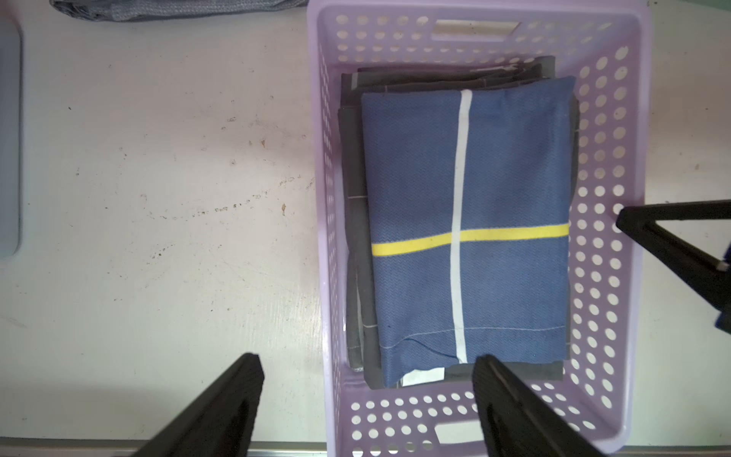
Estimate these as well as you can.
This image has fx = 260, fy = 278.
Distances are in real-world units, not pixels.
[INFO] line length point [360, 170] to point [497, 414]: 16.2 cm
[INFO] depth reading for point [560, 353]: 22.0 cm
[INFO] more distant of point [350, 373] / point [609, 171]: Point [350, 373]
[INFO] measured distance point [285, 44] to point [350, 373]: 30.9 cm
